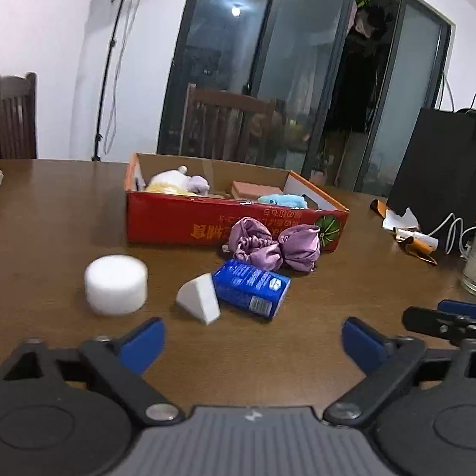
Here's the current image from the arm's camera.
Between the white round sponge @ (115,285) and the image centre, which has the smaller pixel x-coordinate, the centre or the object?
the object
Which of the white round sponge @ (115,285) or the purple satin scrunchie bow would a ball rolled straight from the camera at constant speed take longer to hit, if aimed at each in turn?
the purple satin scrunchie bow
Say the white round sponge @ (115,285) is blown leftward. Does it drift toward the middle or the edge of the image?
the edge
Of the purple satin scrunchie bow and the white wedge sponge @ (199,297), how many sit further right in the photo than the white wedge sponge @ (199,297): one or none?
one
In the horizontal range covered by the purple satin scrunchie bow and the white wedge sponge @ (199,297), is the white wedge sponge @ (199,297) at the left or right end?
left
